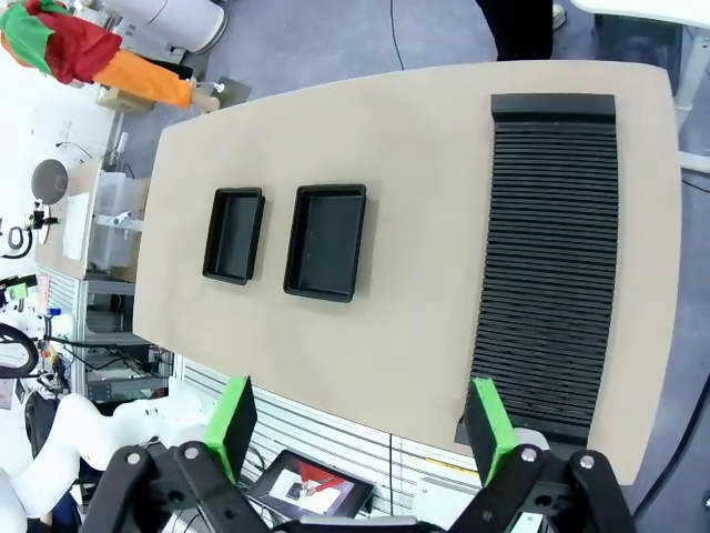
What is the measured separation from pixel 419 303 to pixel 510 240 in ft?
0.542

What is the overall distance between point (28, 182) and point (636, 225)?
3709mm

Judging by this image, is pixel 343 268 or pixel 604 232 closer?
pixel 604 232

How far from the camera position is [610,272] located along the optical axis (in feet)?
1.404

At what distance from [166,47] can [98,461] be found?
3.089 metres

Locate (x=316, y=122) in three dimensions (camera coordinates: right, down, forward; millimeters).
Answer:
(-71, -291, 712)

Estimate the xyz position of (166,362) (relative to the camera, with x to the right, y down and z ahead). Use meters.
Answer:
(-1.091, 0.500, 2.100)

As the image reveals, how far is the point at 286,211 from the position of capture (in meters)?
0.732

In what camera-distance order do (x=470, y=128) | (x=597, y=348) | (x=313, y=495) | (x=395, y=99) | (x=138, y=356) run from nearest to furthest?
(x=597, y=348) → (x=470, y=128) → (x=395, y=99) → (x=313, y=495) → (x=138, y=356)

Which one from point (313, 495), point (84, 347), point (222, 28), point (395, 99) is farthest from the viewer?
point (222, 28)

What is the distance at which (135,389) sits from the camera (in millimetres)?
1944

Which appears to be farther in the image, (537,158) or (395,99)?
(395,99)

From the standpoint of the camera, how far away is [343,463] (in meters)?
0.783

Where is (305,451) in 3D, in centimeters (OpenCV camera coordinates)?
(-11.1, 39.6, 83.6)

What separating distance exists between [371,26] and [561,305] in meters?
1.790

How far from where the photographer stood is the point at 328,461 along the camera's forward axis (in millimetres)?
802

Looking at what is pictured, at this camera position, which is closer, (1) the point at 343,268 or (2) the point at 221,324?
(1) the point at 343,268

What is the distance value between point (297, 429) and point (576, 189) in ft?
2.417

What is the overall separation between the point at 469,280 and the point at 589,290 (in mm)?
171

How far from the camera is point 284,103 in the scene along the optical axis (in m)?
0.762

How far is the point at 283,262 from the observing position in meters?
0.728

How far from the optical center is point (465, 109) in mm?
564

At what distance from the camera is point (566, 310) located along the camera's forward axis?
1.498 feet
